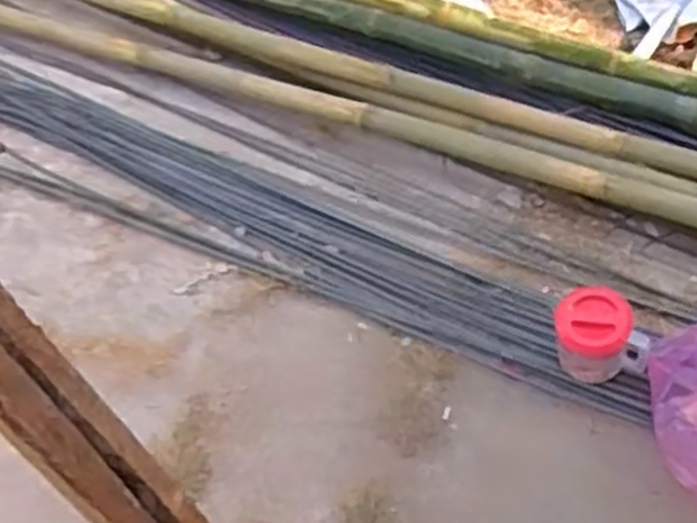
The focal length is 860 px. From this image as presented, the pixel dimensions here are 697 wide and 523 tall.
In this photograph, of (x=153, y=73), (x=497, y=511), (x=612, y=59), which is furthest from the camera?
(x=153, y=73)

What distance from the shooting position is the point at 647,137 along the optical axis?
1778 mm

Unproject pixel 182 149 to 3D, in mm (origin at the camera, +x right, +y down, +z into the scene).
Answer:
(-375, -259, 2119)

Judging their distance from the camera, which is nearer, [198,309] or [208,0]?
[198,309]

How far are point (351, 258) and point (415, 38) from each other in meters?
0.622

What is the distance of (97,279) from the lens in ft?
6.242

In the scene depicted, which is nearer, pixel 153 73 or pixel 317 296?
pixel 317 296

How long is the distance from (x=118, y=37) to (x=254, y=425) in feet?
3.931

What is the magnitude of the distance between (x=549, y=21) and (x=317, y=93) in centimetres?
71.1

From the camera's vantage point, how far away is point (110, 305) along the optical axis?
1848mm

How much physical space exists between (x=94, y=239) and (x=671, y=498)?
4.221 feet

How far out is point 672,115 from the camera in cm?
183.6

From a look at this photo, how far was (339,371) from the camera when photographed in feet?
5.464

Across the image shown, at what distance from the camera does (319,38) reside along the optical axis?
2218 millimetres

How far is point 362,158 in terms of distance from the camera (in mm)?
2001

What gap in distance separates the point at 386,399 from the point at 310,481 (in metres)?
0.203

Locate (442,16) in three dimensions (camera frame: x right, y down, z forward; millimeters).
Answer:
(229, -591, 2085)

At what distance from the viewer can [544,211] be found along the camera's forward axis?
1853 millimetres

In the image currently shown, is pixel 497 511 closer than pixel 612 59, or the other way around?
pixel 497 511

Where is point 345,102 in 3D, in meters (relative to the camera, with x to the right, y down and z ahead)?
(0.000, -0.363, 2.015)

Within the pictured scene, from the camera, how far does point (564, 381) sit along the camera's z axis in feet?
5.123

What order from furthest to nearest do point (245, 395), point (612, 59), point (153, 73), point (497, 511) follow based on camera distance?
point (153, 73) → point (612, 59) → point (245, 395) → point (497, 511)

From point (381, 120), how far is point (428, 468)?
83.1cm
